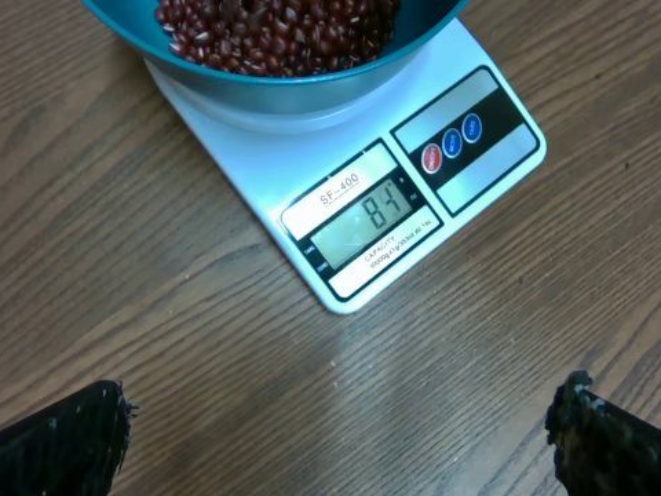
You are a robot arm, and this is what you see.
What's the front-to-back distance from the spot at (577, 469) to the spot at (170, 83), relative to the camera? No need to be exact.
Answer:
13 centimetres
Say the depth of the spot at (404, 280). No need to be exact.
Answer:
24 centimetres
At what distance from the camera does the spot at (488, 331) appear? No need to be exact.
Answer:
24 centimetres
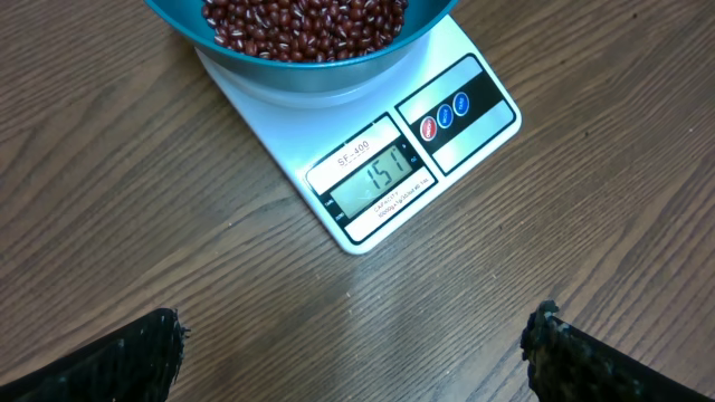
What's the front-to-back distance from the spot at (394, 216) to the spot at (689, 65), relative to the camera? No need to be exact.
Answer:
6 centimetres
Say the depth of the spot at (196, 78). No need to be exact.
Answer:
24 centimetres
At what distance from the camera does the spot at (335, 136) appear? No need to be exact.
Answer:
22 centimetres
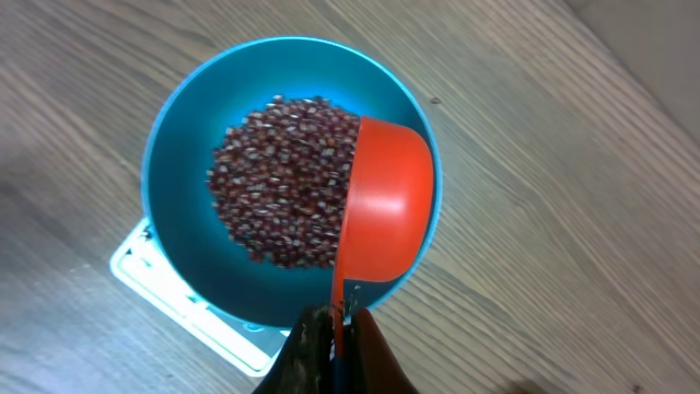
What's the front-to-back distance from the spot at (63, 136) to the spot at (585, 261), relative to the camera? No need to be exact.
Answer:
5 centimetres
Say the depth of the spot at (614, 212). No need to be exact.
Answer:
34 centimetres
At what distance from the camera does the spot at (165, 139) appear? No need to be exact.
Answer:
20 centimetres
